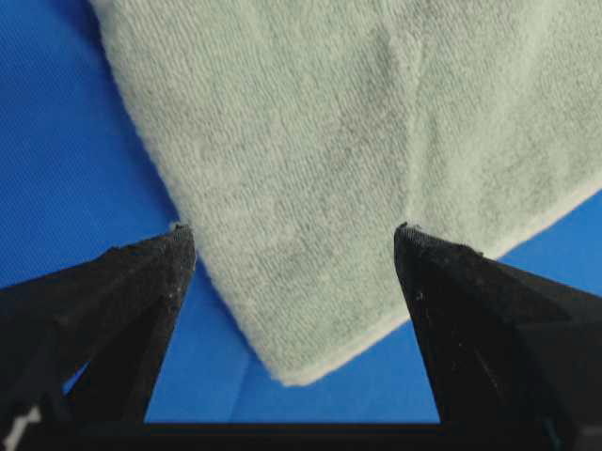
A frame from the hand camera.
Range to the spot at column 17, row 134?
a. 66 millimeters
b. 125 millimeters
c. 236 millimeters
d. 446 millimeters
c

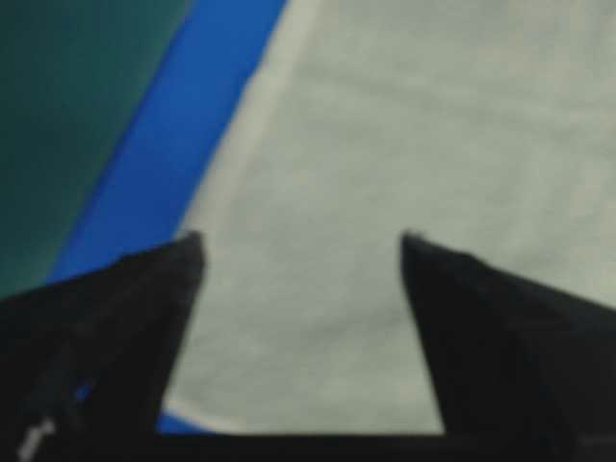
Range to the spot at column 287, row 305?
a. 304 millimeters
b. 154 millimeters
a

